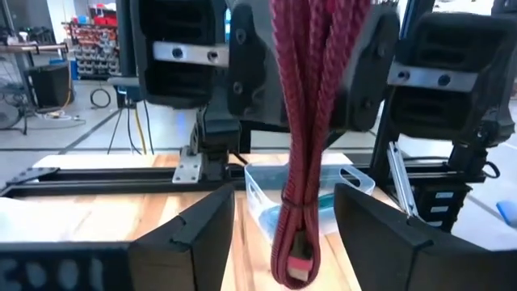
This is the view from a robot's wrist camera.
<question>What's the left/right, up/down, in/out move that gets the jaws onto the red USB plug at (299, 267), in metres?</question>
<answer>Right 0.006 m; down 0.028 m; back 0.012 m.</answer>
